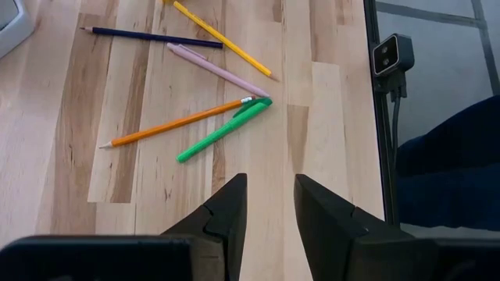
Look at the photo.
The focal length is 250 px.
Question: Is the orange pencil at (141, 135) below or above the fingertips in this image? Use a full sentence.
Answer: The orange pencil at (141, 135) appears above the fingertips in the image.

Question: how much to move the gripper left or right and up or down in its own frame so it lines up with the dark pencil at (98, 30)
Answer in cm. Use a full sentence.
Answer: To line the gripper up with the dark pencil at (98, 30) in its own frame, it should move 20.3 cm left and 8.0 cm up.

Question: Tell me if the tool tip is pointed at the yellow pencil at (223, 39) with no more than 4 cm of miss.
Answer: no

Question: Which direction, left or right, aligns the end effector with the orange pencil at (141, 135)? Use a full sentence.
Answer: Compared with the jaws, the orange pencil at (141, 135) is off to the left.

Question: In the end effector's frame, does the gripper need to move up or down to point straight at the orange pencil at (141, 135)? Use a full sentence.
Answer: To aim directly at the orange pencil at (141, 135), the end effector must shift, in its own frame, down.

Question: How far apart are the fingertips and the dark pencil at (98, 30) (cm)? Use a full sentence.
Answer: Distance from the claw tips to the dark pencil at (98, 30) is estimated at 32.8 cm.

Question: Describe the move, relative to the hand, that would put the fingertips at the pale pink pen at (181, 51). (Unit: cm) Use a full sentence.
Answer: Using the gripper's own axes, the move from the fingertips to the pale pink pen at (181, 51) is 10.2 cm left, 5.6 cm up and 25.3 cm forward.

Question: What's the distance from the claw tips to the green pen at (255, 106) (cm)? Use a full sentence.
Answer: From the fingertips, the distance to the green pen at (255, 106) comes to 22.4 cm.

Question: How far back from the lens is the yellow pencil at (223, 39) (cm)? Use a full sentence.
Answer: The yellow pencil at (223, 39) has a depth from the camera of 34.3 cm.

